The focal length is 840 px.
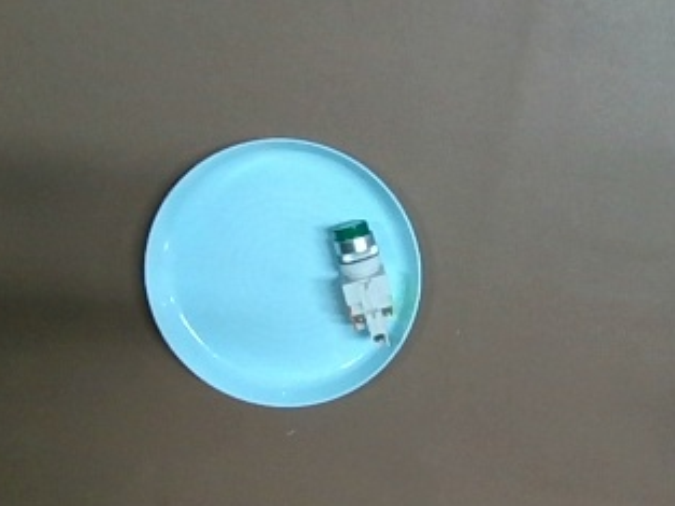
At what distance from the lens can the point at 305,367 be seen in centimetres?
58.7

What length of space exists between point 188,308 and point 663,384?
33.8 cm

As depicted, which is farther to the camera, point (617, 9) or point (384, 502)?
point (384, 502)

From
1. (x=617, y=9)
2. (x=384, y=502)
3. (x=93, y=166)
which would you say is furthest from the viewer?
(x=384, y=502)

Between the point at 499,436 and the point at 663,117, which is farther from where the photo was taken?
the point at 499,436

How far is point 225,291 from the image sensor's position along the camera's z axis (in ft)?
1.893

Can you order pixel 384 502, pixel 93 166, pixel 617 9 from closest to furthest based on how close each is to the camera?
pixel 617 9 < pixel 93 166 < pixel 384 502

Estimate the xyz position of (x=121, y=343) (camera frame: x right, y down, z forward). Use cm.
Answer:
(-15.1, 6.4, 59.3)

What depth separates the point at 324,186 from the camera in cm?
55.9

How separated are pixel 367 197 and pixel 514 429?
199mm

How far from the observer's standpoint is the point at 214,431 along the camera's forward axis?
0.603m

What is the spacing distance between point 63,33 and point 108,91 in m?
0.046

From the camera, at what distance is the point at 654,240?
0.560 m

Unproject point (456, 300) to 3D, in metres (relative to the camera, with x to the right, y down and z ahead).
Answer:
(0.082, 0.033, 0.575)

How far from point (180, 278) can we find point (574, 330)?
0.275m

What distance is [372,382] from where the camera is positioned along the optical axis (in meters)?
0.590

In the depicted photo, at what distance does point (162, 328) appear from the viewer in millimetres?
572

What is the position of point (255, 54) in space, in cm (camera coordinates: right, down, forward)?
(-5.2, -12.8, 54.8)

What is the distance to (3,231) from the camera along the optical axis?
1.903 feet

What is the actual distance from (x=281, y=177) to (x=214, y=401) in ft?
0.554

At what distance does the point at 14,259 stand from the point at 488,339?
0.332 metres

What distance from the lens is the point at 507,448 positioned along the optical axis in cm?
59.6

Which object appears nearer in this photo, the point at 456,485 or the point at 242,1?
the point at 242,1
